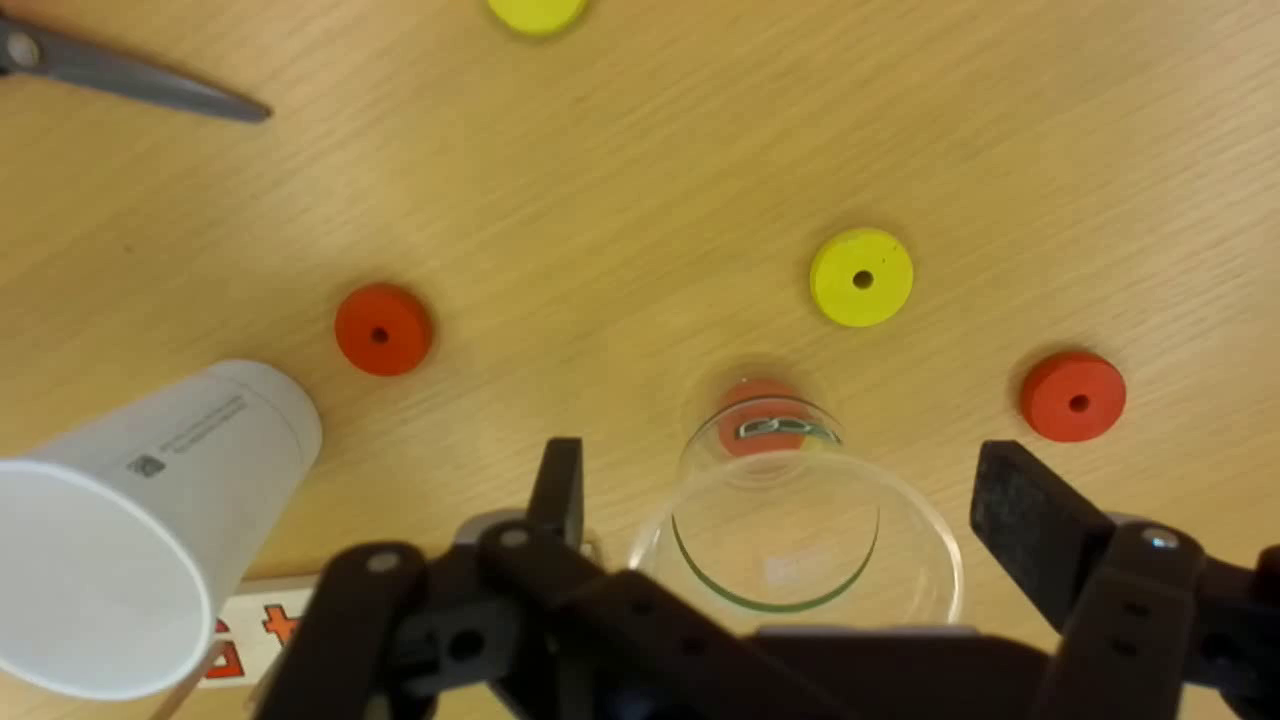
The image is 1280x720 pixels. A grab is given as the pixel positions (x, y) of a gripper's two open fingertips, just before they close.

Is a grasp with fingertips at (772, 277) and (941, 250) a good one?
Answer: Yes

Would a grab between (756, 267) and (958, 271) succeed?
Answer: Yes

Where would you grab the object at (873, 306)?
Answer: [[794, 318], [925, 224]]

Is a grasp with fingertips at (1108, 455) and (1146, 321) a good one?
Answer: No

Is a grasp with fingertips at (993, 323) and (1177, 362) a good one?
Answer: No

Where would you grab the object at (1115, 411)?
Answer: [[1007, 440], [1129, 340]]

